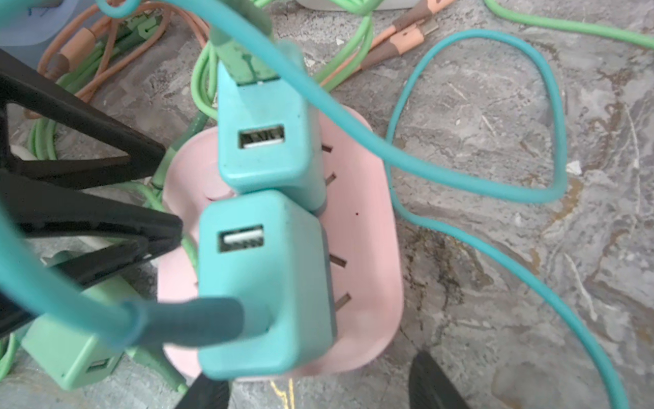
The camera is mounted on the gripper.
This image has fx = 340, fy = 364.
1. Could you estimate how far the loose green charger at 73,356 is from the camera? Measure in cm. Round it.
In this image, the depth of the loose green charger at 73,356 is roughly 14 centimetres.
2. Tell me the distance between the camera and the spot at 197,236. Measure in cm. Round it.
Relative to the camera, the spot at 197,236 sits at a depth of 14 centimetres.
3. Guess how far the spot at 469,243 is from the lens. Measure in cm. Round it.
Relative to the camera, the spot at 469,243 sits at a depth of 15 centimetres.
4. what is distance of the spot at 257,311 to the camera
Measure in cm. Round it.
From where the picture was taken, the spot at 257,311 is about 7 centimetres away.
5. Along the viewing direction, how far away is the spot at 471,366? Measure in cm. Round it.
Seen from the camera, the spot at 471,366 lies at a depth of 14 centimetres.
6. Tell me: the spot at 99,177 or the spot at 314,177, which is nearer the camera?
Between the spot at 99,177 and the spot at 314,177, the one more in the foreground is the spot at 314,177.
